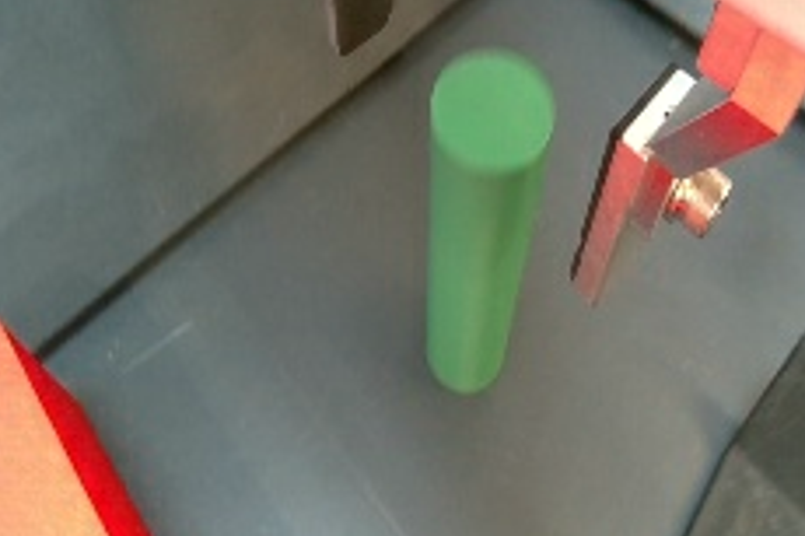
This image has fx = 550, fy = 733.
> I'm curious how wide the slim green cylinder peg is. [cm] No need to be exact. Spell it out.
three centimetres
